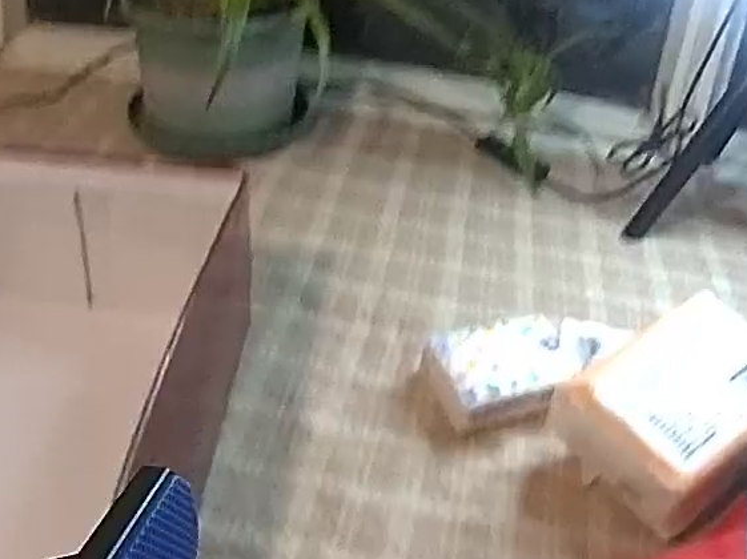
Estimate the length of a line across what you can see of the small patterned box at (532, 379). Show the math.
Physical size ≈ 5.8 cm
Edge pixels: (519, 317), (541, 417)
Apparent size = √((541 - 519)² + (417 - 317)²) = 102 px
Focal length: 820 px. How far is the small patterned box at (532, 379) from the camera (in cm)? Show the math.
Depth = focal length · physical size / apparent size = 820 · 5.8 / 102 = 46.6 cm
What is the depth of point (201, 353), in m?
0.344
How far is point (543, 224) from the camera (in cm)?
60.4
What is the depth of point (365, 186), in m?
0.612
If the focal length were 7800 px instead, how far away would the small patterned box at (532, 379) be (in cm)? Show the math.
Depth = focal length · physical size / apparent size = 7800 · 5.8 / 102 = 443.5 cm
